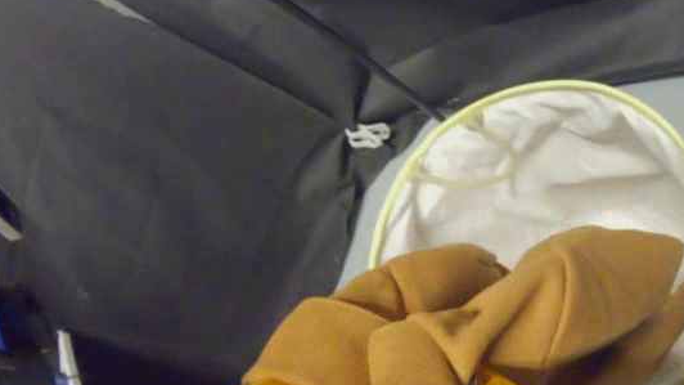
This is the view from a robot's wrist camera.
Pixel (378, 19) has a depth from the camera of 66.2 centimetres.
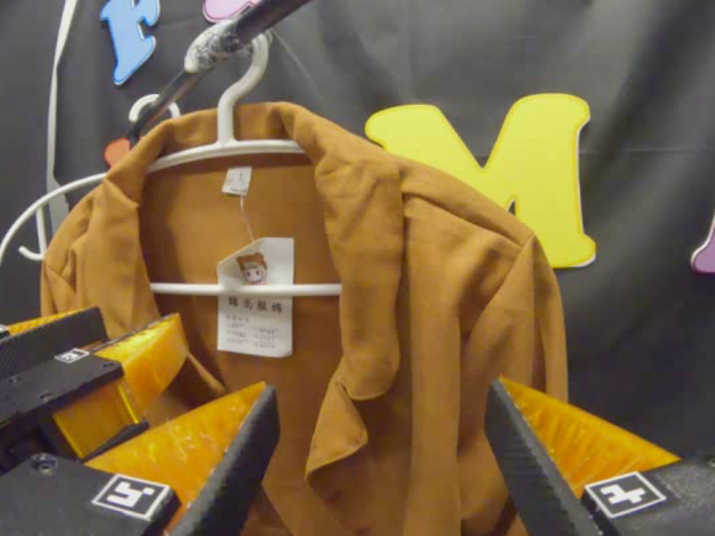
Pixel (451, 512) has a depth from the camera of 24.7 centimetres.
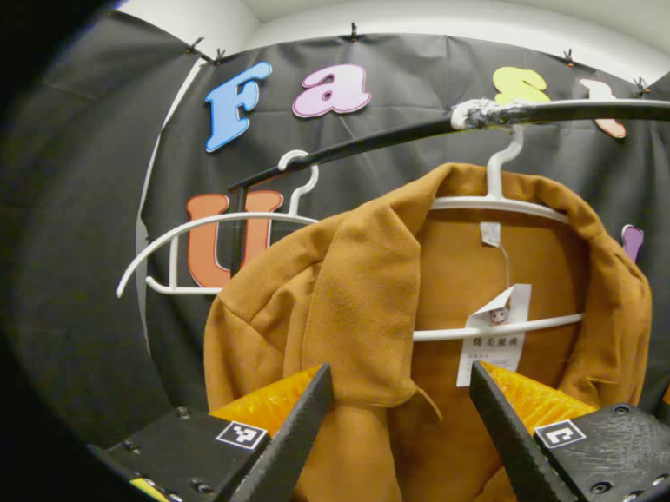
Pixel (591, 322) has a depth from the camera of 12.7 centimetres.
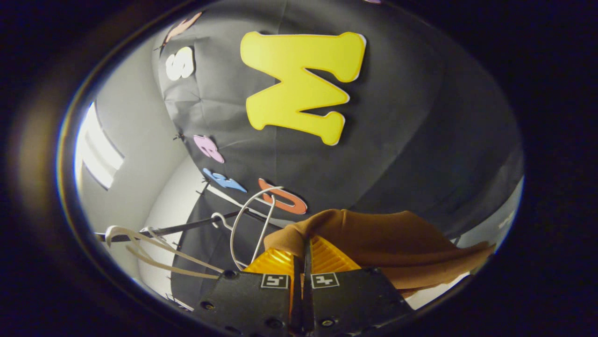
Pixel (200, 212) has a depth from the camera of 104.3 centimetres.
